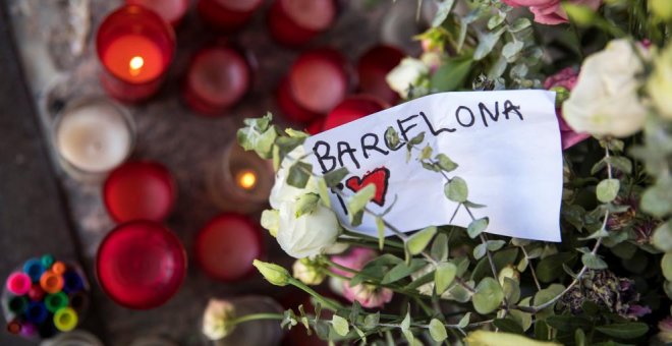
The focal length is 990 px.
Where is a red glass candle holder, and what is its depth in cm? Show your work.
Location: (134, 52)
Endpoints: (129, 101), (138, 6)
Size in the image = sqrt((138 - 129)^2 + (101 - 6)^2) = 95 px
Actual size: about 8.2 cm
Distance = focal length * actual size / size in the image = 990 * 8.2 / 95 = 85.5 cm
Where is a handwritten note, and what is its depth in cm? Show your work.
Location: (473, 142)
Endpoints: (311, 159), (561, 163)
Size in the image = sqrt((561 - 311)^2 + (163 - 159)^2) = 250 px
Actual size: about 16.3 cm
Distance = focal length * actual size / size in the image = 990 * 16.3 / 250 = 64.5 cm
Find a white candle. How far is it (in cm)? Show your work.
Location: (94, 135)
Endpoints: (56, 139), (131, 131)
Size in the image = sqrt((131 - 56)^2 + (139 - 131)^2) = 75 px
Actual size: about 6.8 cm
Distance = focal length * actual size / size in the image = 990 * 6.8 / 75 = 89.8 cm
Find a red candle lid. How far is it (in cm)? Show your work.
Location: (141, 265)
Endpoints: (96, 272), (185, 256)
Size in the image = sqrt((185 - 96)^2 + (272 - 256)^2) = 90 px
Actual size: about 7.5 cm
Distance = focal length * actual size / size in the image = 990 * 7.5 / 90 = 82.5 cm
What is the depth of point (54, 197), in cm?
88.5
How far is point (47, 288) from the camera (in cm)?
80.1
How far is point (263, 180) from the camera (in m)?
0.902
